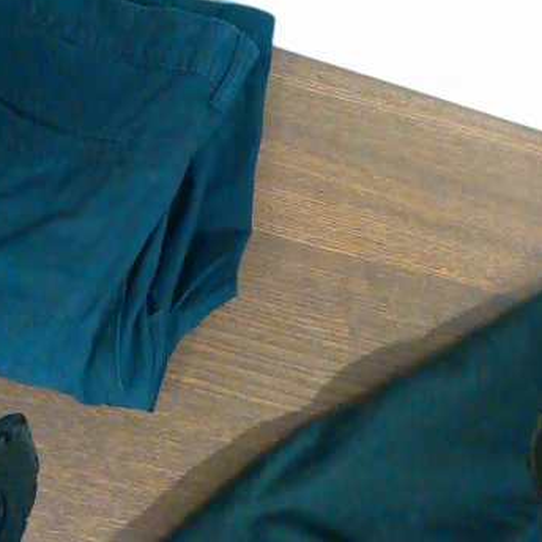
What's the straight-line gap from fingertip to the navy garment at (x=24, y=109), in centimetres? roughly 26.6 cm
